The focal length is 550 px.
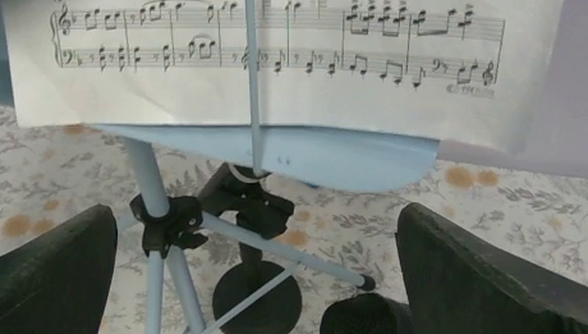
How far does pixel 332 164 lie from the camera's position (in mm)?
214

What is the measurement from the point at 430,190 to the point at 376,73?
0.61m

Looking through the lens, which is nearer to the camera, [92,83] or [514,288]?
[514,288]

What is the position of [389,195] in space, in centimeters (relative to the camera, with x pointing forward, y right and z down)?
(80.0, 13.3, 3.9)

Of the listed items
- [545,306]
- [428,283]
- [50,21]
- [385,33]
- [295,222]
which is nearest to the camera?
[545,306]

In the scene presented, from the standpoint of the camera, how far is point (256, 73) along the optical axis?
0.22 meters

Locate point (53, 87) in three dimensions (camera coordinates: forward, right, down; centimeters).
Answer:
(23.0, -10.4, -3.4)

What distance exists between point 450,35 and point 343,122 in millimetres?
53

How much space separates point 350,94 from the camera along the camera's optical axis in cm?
21.9

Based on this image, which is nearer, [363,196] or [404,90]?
[404,90]

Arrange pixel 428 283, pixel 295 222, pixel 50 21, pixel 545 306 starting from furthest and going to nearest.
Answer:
1. pixel 295 222
2. pixel 50 21
3. pixel 428 283
4. pixel 545 306

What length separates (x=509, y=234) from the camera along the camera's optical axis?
0.75 metres

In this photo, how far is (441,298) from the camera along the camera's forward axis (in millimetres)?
116

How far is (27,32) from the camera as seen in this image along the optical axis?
0.738ft

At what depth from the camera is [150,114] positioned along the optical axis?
232 millimetres

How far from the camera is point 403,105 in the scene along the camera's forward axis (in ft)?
0.70

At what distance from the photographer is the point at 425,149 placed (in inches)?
8.61

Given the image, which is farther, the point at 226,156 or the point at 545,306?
the point at 226,156

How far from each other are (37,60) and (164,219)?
0.24m

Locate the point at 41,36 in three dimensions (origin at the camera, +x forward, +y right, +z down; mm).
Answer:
(225, -107, -55)

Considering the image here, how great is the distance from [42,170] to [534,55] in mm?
799

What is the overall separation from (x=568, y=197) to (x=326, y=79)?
683 millimetres

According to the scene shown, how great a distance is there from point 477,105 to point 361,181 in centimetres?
5.0
